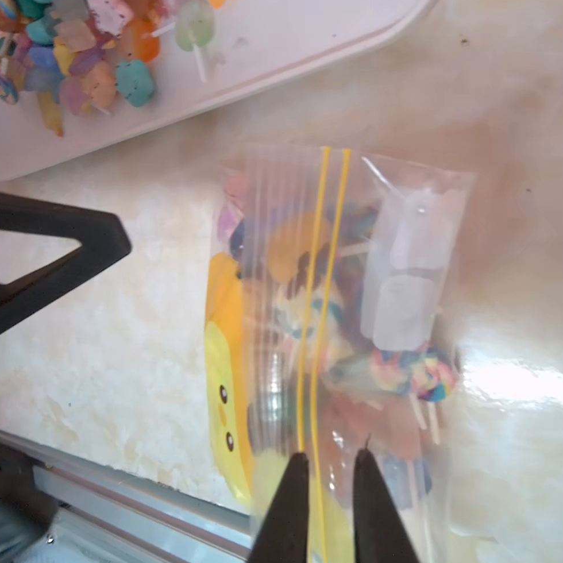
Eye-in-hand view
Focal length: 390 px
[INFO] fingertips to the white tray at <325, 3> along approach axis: 5.4 in
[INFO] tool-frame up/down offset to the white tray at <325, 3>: up 4.1 in
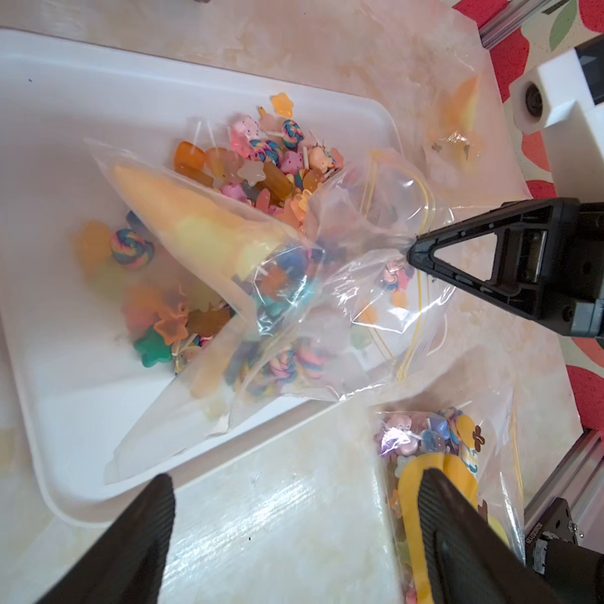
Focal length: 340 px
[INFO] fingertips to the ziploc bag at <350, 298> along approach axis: 4.3 in
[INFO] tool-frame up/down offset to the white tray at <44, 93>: up 3.9 in
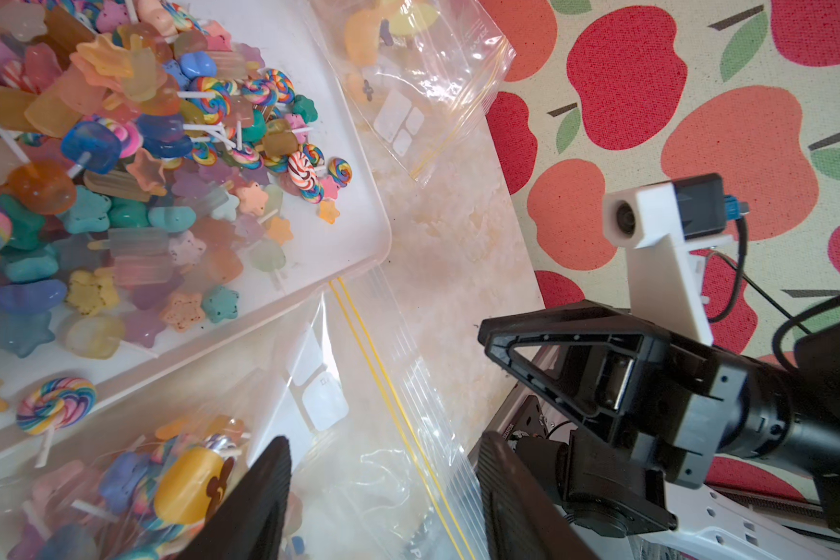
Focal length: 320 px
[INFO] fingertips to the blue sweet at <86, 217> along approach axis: 3.5 in
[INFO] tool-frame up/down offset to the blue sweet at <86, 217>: up 1.5 in
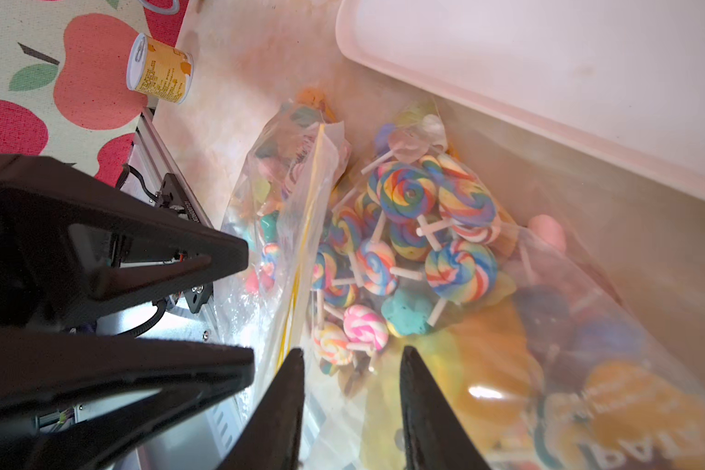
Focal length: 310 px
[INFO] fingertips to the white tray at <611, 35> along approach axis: 3.7 in
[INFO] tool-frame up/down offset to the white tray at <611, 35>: up 3.3 in
